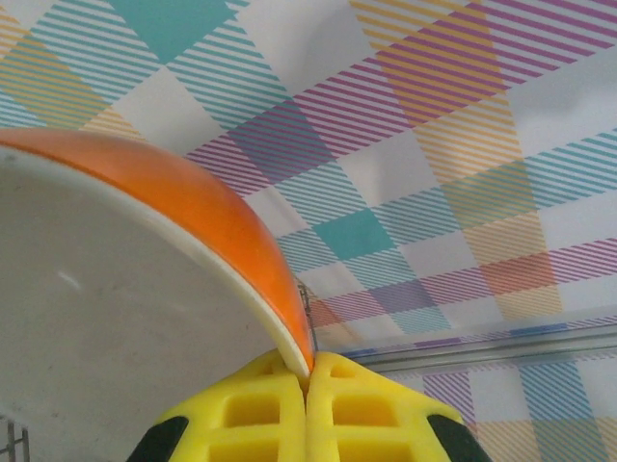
How far is the orange bowl at pixel <193, 207> to pixel <204, 378>, in meters?
0.083 m

How far is pixel <541, 35> to pixel <167, 81>, in meters?
0.333 m

How far apart are pixel <473, 375> and pixel <181, 337> in real space, point to point, in meters?
0.726 m

If I'm looking through this camera, how far away is the orange bowl at pixel <193, 207>, in meters?
0.073 m

Calculate the distance from pixel <354, 171> to pixel <305, 171>. Report lengths in meters.
0.057 m

please estimate depth for pixel <167, 81>
Report lengths in meters.
0.371 m

Figure out whether pixel <204, 378> or pixel <354, 171> is nearer the camera.
Pixel <204, 378>

Of the two, pixel <181, 337> and pixel <305, 171>, which is closest to the camera?
Pixel <181, 337>

